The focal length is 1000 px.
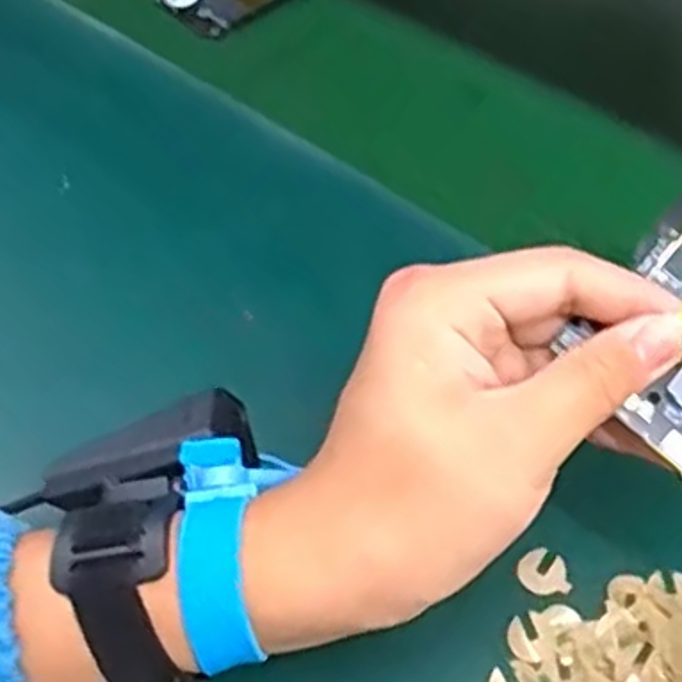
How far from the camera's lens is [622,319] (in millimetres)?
300

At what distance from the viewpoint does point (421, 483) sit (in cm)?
28.1

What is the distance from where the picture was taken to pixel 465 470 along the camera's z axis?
279 millimetres

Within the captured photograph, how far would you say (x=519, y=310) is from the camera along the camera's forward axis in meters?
0.30

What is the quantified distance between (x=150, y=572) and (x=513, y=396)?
11.8 centimetres

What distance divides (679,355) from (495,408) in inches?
2.44

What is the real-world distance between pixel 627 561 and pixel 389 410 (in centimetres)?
14.7

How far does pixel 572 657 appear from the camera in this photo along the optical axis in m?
0.35

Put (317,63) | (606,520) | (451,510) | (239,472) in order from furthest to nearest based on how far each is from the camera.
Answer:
1. (317,63)
2. (606,520)
3. (239,472)
4. (451,510)

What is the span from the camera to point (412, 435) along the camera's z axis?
0.28 m

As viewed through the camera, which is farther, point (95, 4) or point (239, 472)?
point (95, 4)

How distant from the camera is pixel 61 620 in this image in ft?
0.99

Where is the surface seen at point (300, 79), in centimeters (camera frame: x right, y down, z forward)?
(-2.6, -16.6, 63.0)

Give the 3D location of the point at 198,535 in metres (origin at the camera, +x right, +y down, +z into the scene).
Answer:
(-0.042, 0.058, 0.301)

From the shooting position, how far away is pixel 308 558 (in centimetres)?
28.6

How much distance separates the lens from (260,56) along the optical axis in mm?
621

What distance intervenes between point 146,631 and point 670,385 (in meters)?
0.18

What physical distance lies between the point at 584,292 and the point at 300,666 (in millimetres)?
168

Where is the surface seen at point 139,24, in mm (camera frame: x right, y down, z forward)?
(-124, -196, 617)

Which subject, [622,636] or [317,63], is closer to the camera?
[622,636]

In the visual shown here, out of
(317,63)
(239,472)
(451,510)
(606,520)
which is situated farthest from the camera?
(317,63)

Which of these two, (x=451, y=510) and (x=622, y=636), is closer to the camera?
(x=451, y=510)

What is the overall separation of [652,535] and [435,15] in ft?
1.72
